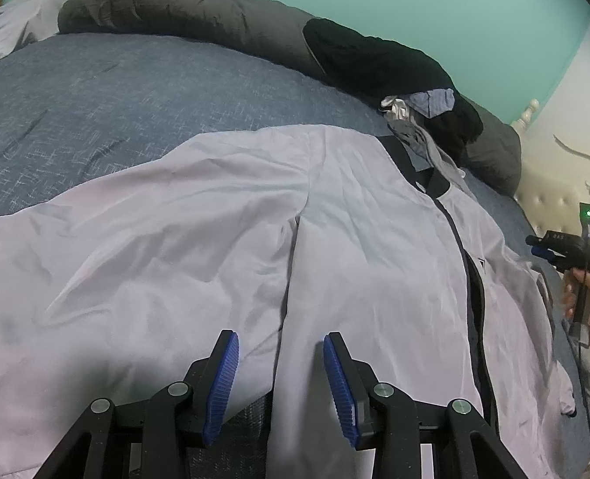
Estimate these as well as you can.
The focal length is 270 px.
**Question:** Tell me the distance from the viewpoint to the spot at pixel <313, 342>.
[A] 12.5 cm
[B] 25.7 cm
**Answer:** [A]

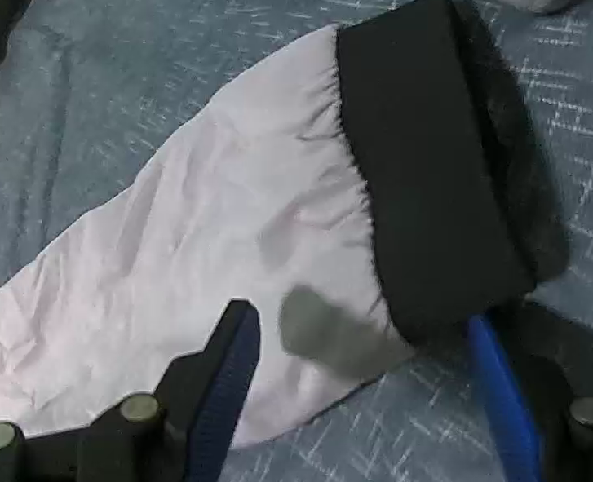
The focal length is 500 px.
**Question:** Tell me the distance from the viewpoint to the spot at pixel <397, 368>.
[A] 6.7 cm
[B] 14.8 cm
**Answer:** [B]

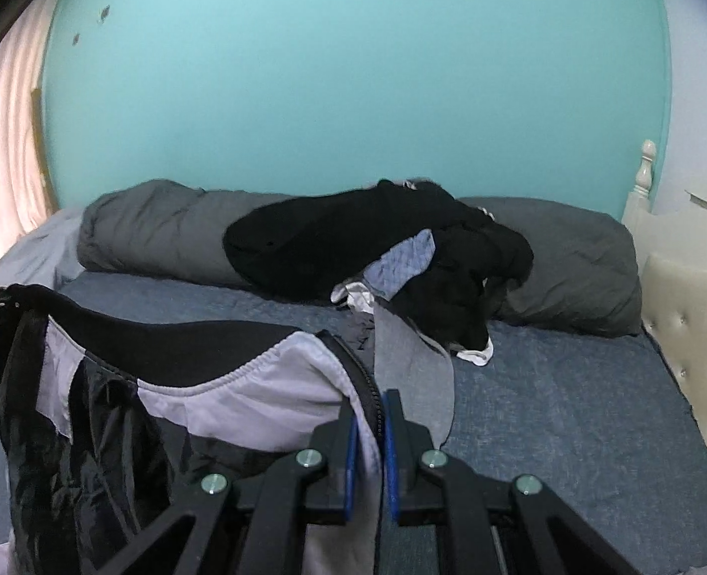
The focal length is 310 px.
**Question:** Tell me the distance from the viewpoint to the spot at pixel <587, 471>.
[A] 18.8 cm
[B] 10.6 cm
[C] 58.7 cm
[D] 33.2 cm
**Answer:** [D]

